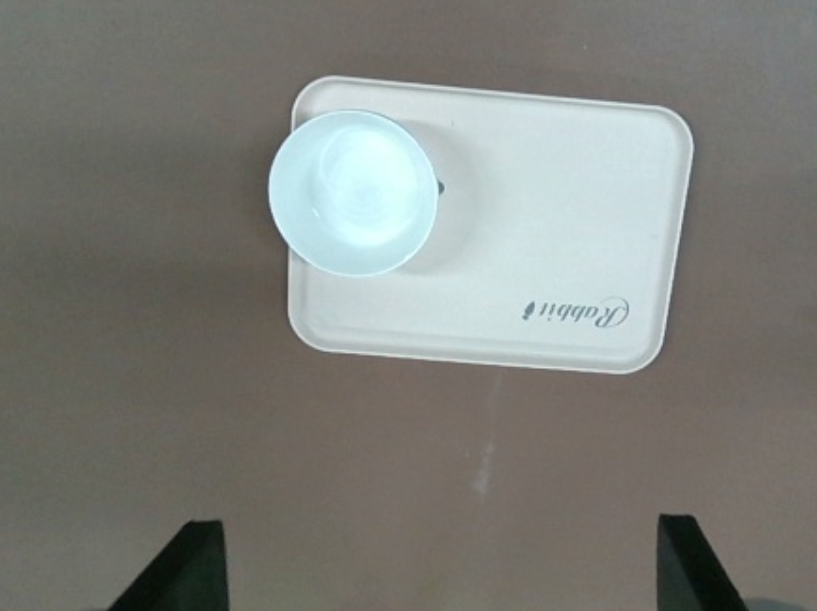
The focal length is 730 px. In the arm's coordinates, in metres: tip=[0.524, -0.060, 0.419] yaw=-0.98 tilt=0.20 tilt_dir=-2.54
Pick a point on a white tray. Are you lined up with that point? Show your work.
White tray: pixel (543, 267)
Spot straight below the gripper: (476, 184)
Error right in the picture ≈ 0.052 m
Error up in the picture ≈ -0.068 m
Picture right, in the arm's axes = (cos(yaw), sin(yaw)) = (cos(-0.98), sin(-0.98)) = (0.557, -0.830)
Picture up, in the arm's axes = (-sin(yaw), cos(yaw)) = (0.830, 0.557)
Move = error right × picture right + error up × picture up = 0.052 × (0.557, -0.830) + (-0.068) × (0.830, 0.557) = (-0.027, -0.081) m
Target = tip + move = (0.524, -0.060) + (-0.027, -0.081) = (0.497, -0.141) m
Length of the move = √((-0.027)² + (-0.081)²) = 0.085 m
Lined up (within 0.02 m)? 0.085 ≥ 0.02, so no
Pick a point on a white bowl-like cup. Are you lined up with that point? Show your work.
White bowl-like cup: pixel (354, 187)
Spot straight below the gripper: (476, 184)
Error right in the picture ≈ -0.092 m
Error up in the picture ≈ 0.003 m
Picture right, in the arm's axes = (cos(yaw), sin(yaw)) = (cos(-0.98), sin(-0.98)) = (0.557, -0.830)
Picture up, in the arm's axes = (-sin(yaw), cos(yaw)) = (0.830, 0.557)
Move = error right × picture right + error up × picture up = -0.092 × (0.557, -0.830) + 0.003 × (0.830, 0.557) = (-0.049, 0.078) m
Target = tip + move = (0.524, -0.060) + (-0.049, 0.078) = (0.475, 0.018) m
Length of the move = √((-0.049)² + 0.078²) = 0.092 m
Lined up (within 0.02 m)? 0.092 ≥ 0.02, so no
